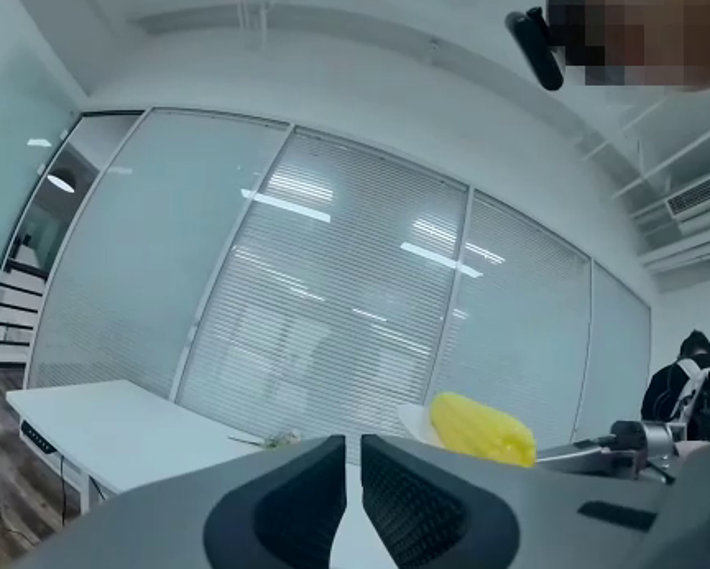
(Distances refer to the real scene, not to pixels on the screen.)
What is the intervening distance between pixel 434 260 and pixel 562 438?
52.52 inches

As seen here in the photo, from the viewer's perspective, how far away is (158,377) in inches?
34.32

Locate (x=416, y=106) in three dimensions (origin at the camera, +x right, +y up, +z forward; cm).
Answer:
(40.9, 122.1, 151.2)

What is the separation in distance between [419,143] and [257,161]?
0.930 metres

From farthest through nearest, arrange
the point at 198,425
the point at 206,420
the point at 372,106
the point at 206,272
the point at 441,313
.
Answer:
the point at 372,106 → the point at 441,313 → the point at 206,272 → the point at 206,420 → the point at 198,425

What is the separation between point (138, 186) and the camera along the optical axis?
110.1cm

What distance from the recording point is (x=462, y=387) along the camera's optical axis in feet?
3.480

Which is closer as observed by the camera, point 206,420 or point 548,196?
point 206,420

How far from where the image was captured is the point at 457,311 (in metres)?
1.156

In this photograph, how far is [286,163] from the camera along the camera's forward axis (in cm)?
125.8

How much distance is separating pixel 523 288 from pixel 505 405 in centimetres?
65.5

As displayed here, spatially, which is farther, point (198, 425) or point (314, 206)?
point (314, 206)

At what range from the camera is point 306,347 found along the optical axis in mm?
1021

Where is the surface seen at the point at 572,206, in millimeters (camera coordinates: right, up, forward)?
(1633, 645, 1519)

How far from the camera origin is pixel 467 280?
1.211 meters

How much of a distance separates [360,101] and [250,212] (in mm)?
1036

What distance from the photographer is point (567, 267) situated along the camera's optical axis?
136.9 centimetres

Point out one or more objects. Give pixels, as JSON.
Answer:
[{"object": "corn", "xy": [480, 430]}]
